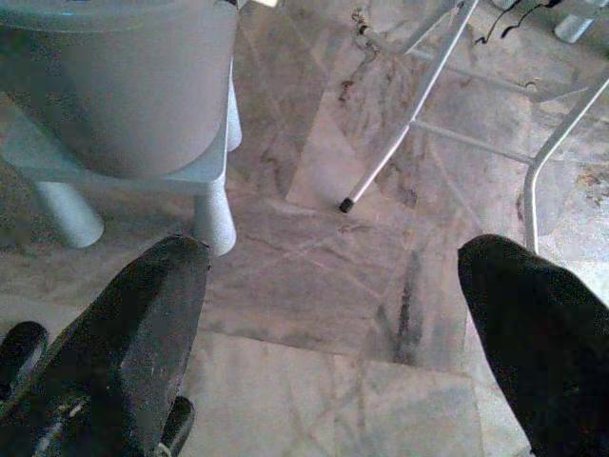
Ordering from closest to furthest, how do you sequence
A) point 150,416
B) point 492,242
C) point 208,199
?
point 150,416
point 492,242
point 208,199

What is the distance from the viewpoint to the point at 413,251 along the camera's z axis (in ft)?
3.058

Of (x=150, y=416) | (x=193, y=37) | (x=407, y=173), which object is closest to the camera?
(x=150, y=416)

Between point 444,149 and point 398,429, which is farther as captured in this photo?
point 444,149

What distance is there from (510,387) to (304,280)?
77.6cm

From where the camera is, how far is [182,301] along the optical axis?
0.263 feet

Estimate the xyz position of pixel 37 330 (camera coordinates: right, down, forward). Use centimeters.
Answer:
(-48.4, 19.0, 67.5)

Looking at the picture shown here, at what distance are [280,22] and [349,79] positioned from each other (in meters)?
0.268

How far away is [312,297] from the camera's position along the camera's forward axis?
0.839 meters

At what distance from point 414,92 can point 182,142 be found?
0.835m

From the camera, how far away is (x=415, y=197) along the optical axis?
98.8 cm

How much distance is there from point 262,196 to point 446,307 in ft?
1.665

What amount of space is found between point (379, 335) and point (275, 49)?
0.805 meters

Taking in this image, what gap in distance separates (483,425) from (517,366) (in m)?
0.916

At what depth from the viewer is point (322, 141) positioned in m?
0.987

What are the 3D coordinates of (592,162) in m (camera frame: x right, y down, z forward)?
(0.882, -0.193, 1.182)

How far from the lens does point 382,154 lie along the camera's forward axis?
89.3 cm

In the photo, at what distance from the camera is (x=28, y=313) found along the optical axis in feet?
2.305

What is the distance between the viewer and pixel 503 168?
108.9 cm

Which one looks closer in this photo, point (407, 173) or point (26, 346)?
point (26, 346)

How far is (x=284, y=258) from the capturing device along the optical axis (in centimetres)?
85.6

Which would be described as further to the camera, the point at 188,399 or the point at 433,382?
the point at 433,382

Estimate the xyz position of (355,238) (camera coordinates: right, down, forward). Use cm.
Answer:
(11.3, 3.4, 91.0)
